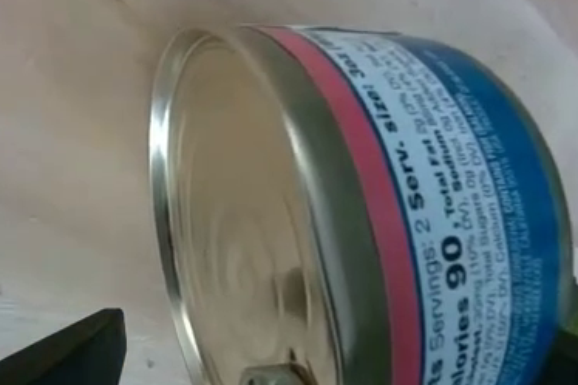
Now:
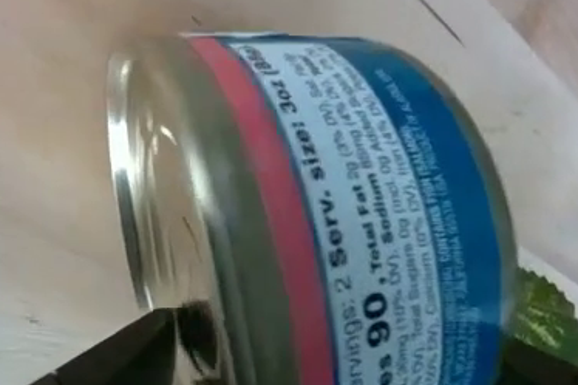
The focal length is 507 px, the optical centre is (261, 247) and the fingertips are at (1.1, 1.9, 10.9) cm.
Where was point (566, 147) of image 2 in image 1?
[553, 94]
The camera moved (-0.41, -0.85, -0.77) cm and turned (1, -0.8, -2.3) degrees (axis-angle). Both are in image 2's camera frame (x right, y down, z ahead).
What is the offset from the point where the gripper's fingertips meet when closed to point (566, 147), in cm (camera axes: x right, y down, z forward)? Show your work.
In image 1: (553, 94)
Lens distortion: small
Without the rotation = (553, 94) rotated by (-1, 0.8, 2.3) degrees = (567, 114)
Disparity in y = 114 - 147 = -33 px
Pixels from centre = 114 - 247 = -133 px
Depth = (focal length · move down - pixels from centre · move ahead) / disparity = (507 · (-0.85) - (-133) · (-0.77)) / (-33) = (-430.95 - 102.41) / (-33) = -533.36 / (-33) = 16.2 cm
Right of the camera ≈ 9.9 cm
Down from the camera ≈ -3.2 cm
Offset = (right, down, depth) - fingertips = (9.9, -3.2, 16.2) - (1.1, 1.9, 10.9) = (8.8, -5.1, 5.3) cm
Between the fingers? no
